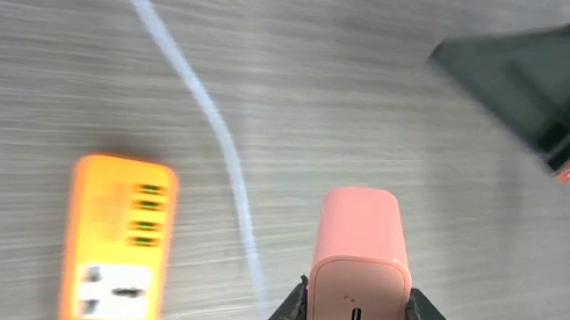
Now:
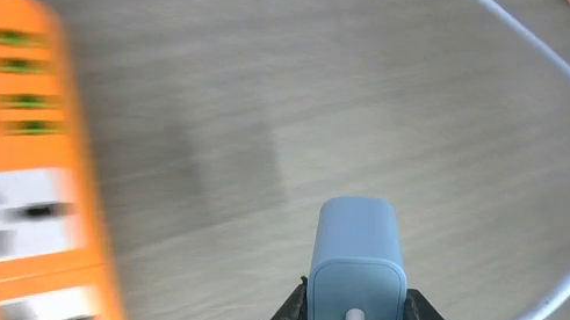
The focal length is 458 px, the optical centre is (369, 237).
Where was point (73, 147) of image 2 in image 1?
[160, 256]
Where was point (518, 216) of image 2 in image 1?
out of view
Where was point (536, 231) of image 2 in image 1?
out of view
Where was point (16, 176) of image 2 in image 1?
[121, 268]
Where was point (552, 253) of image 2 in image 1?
out of view
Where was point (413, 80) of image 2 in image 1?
hidden
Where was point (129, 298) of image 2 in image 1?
out of view
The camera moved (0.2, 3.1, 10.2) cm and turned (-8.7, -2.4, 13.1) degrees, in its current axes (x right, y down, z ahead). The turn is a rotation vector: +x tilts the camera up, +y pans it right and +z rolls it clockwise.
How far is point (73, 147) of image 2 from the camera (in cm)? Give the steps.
Same point in image 1: (160, 256)
Lens distortion: small
With the camera's turn undone = (160, 256) rotated by (8.7, 2.4, -13.1) degrees = (185, 231)
Parallax in x = 185 − 73 = 112 px
Pixels from centre = 185 − 369 = -184 px
Depth = (focal length × move right − pixels from centre × move ahead) ÷ parallax = (458 × 0.2 − (-184) × 10.2) ÷ 112 = (91.6 − (-1876.8)) ÷ 112 = 1968.4 ÷ 112 = 17.6 cm
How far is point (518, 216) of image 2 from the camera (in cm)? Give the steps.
Same point in image 1: out of view, so can't triangulate
Estimated depth ≈ 33.6 cm
